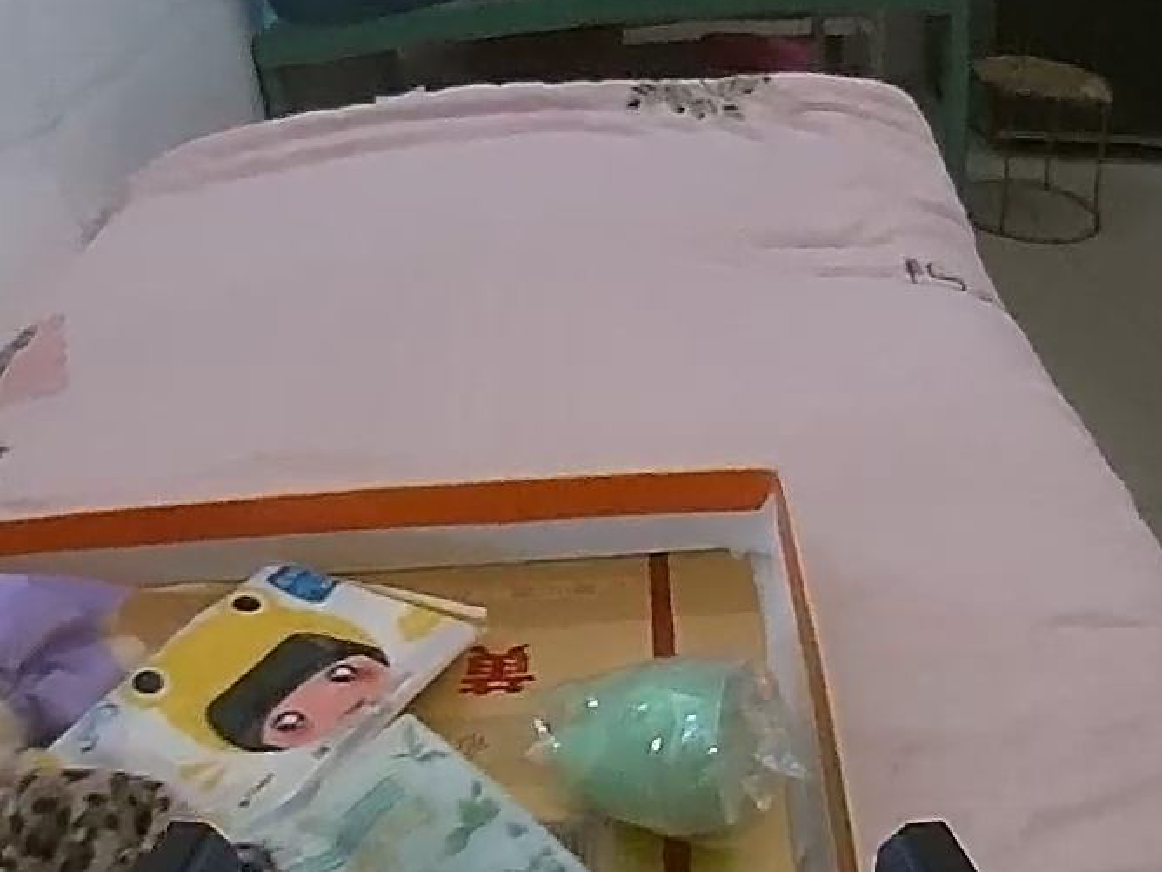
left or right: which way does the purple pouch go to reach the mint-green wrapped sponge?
right
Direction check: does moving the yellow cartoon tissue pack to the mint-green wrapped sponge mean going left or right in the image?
right
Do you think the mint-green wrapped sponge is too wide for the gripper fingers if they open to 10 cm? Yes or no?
no
